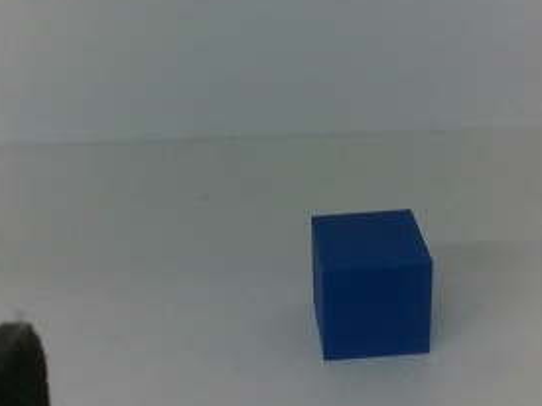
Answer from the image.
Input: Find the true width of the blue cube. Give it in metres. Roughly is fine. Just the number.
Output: 0.05
